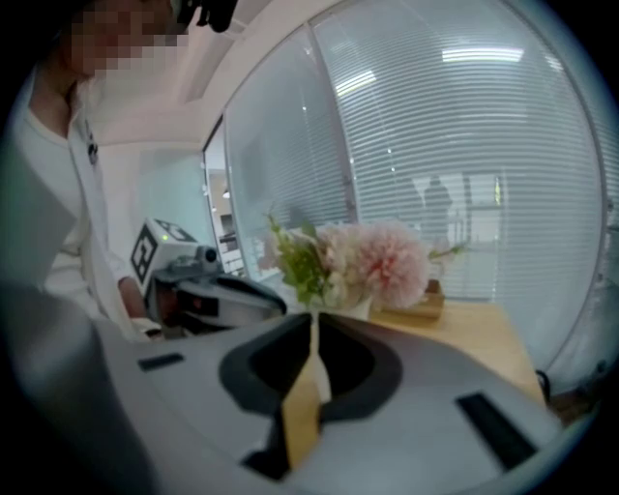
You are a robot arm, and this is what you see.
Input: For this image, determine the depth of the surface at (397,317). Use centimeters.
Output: about 38 centimeters
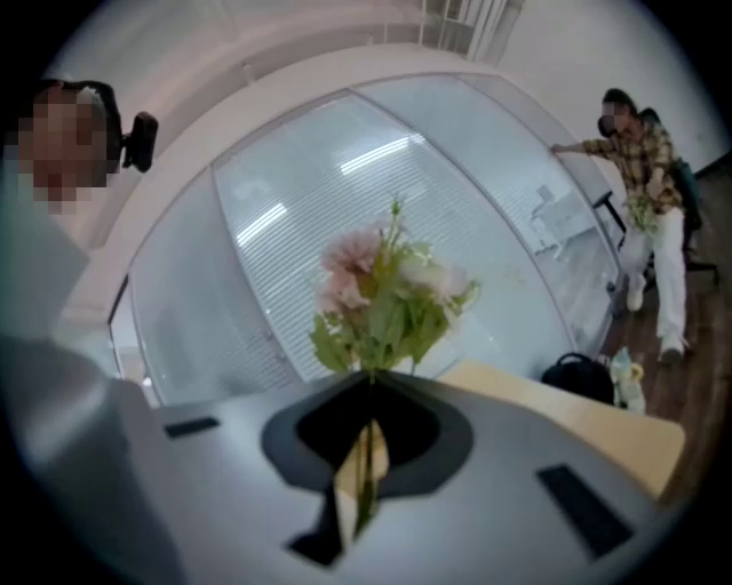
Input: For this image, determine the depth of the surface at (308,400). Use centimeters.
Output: about 6 centimeters
